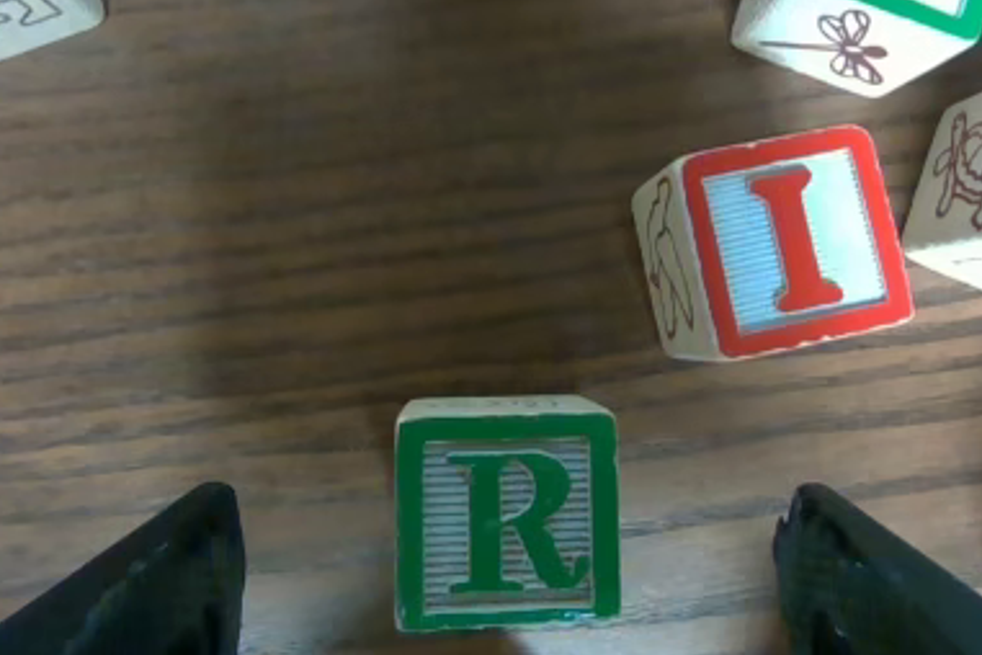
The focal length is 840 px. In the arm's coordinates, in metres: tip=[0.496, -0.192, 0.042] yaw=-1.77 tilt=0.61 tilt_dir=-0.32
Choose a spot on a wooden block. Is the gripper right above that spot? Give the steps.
Wooden block: pixel (506, 460)
Where the gripper would land: (486, 511)
Offset right in the picture ~ 0.003 m
Offset up in the picture ~ 0.007 m
Picture right, in the arm's axes = (cos(yaw), sin(yaw)) = (cos(-1.77), sin(-1.77)) = (-0.198, -0.980)
Picture up, in the arm's axes = (-sin(yaw), cos(yaw)) = (0.980, -0.198)
Move = offset right * picture right + offset up * picture up = 0.003 * (-0.198, -0.980) + 0.007 * (0.980, -0.198) = (0.006, -0.004) m
Goal = tip + move = (0.496, -0.192) + (0.006, -0.004) = (0.502, -0.196) m
Length of the move = sqrt(0.006**2 + (-0.004)**2) = 0.007 m
Lined up (within 0.02 m)? 0.007 < 0.02, so yes
